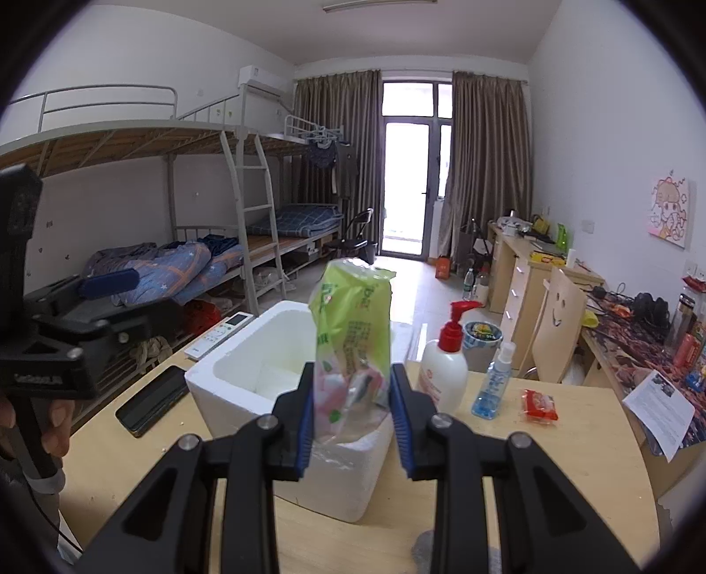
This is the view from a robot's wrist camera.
| depth reading for the surface at column 378, row 194 | 345cm |
| the surface at column 324, row 327 depth from viewpoint | 10cm |
| camera-to-surface at column 163, row 209 distance | 196cm |
